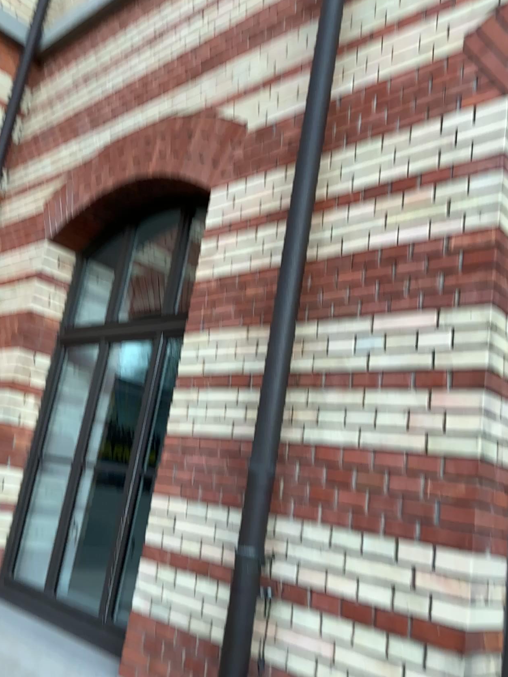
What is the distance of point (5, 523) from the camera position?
4226 millimetres

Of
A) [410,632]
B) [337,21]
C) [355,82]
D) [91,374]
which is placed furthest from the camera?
[91,374]

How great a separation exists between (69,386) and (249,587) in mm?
2711

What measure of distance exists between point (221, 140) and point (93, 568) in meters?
2.79

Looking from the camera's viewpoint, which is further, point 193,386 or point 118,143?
point 118,143

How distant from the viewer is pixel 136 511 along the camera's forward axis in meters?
3.37

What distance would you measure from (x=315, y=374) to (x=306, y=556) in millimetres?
683

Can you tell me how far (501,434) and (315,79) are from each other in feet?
5.85

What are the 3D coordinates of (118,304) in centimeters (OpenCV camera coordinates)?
(-91, -23, 431)

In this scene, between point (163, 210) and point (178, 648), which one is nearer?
point (178, 648)

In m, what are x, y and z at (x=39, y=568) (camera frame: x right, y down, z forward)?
(-1.43, 1.54, 4.28)

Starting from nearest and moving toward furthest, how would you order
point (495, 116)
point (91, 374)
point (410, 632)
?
1. point (410, 632)
2. point (495, 116)
3. point (91, 374)

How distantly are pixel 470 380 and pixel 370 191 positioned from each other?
936mm

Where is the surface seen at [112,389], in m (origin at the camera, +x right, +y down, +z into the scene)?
(-0.92, 0.33, 4.19)

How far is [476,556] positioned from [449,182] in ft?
4.32

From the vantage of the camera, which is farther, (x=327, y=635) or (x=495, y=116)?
(x=495, y=116)

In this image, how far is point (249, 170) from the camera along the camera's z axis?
3273 millimetres

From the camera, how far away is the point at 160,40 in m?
4.50

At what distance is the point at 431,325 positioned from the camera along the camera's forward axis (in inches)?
88.6

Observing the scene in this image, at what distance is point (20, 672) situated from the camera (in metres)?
3.19

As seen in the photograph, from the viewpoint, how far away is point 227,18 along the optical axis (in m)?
3.89

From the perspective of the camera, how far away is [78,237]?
4.54m

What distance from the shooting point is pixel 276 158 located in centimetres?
313
